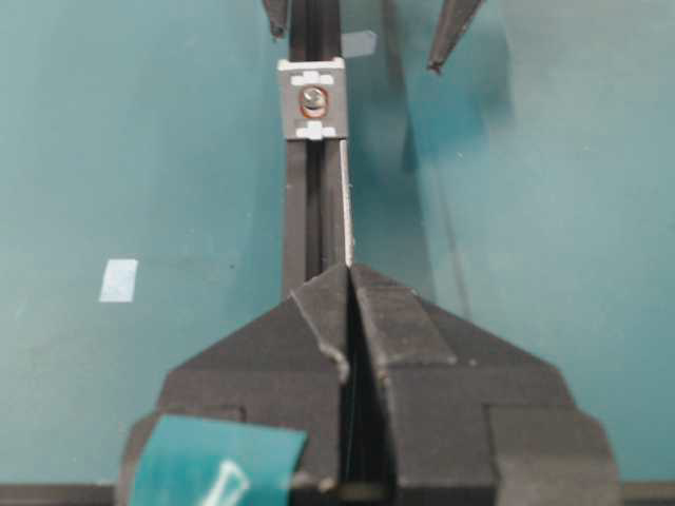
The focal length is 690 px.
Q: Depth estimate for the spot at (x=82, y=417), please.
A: 20.1 centimeters.
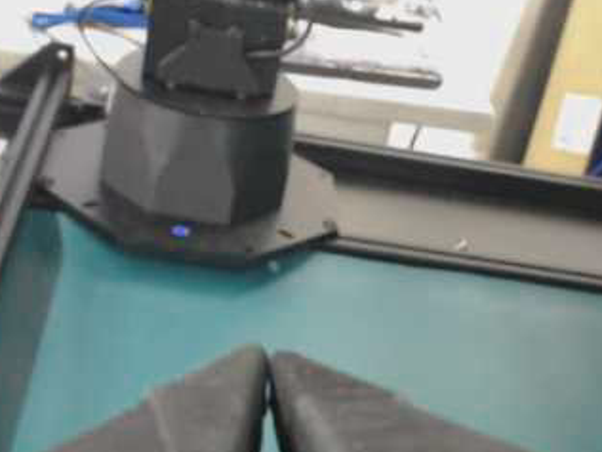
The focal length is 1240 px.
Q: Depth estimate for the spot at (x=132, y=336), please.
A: 69.7 centimeters.
